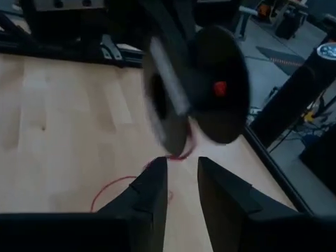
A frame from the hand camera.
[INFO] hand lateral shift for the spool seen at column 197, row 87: right 1.0 cm
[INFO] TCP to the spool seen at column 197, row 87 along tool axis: 3.3 cm
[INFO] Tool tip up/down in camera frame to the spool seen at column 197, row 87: up
